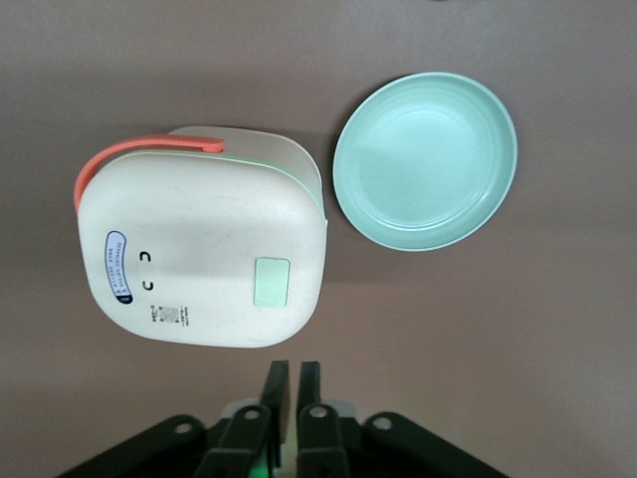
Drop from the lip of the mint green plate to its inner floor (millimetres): 17
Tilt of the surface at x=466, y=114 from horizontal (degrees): 15
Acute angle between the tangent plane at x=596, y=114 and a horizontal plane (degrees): 0
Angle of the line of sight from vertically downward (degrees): 26
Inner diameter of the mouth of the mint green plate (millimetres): 190
